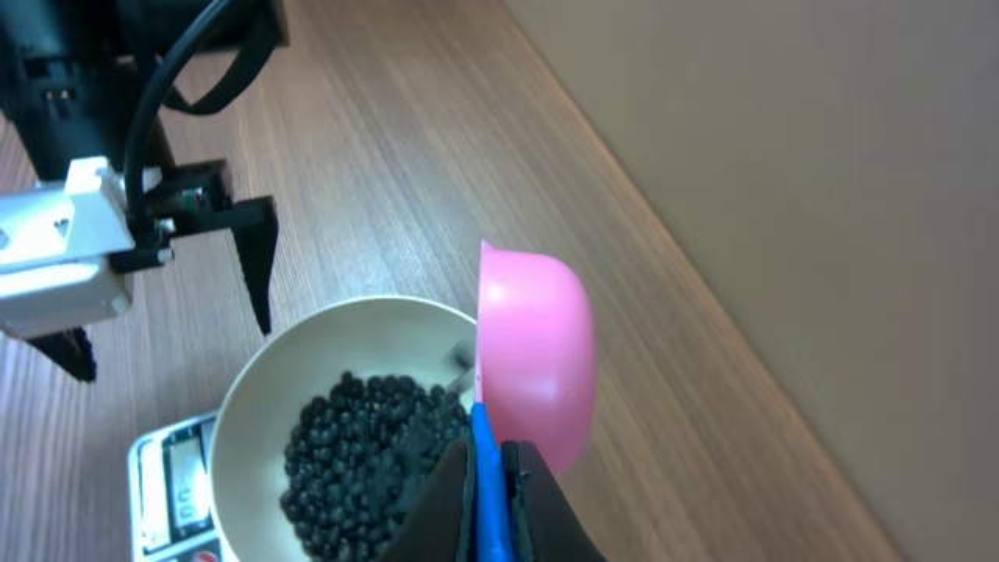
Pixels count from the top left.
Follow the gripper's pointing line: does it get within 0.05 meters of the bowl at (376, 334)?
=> Nope.
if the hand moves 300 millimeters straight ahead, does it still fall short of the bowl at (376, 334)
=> Nope.
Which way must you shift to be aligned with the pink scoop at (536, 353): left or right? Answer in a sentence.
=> Horizontally, the pink scoop at (536, 353) is offset from the gripper to the right.
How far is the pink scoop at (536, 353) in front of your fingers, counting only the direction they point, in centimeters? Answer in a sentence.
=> Only counting the approach direction, the pink scoop at (536, 353) is forward of the fingertip plane by 4 centimeters.
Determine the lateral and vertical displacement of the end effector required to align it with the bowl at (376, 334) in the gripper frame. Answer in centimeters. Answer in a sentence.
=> To line the gripper up with the bowl at (376, 334) in its own frame, it should move 8 centimeters left and 9 centimeters down.
